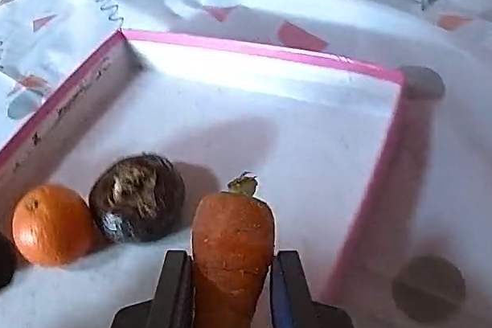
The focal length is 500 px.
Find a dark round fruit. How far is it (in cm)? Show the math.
Location: (136, 201)
Opposite edges: (88, 197), (184, 197)
Size in pixels = 184 - 88 = 96 px
True size ≈ 4.5 cm
Depth = focal length * true size / size in pixels = 500 * 4.5 / 96 = 23.4 cm
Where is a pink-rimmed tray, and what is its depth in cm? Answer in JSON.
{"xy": [310, 125], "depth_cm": 25.6}
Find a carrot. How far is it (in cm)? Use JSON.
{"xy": [234, 230], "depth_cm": 11.6}
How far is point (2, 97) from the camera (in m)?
0.348
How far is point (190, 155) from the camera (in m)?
0.260
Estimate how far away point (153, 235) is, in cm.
21.7
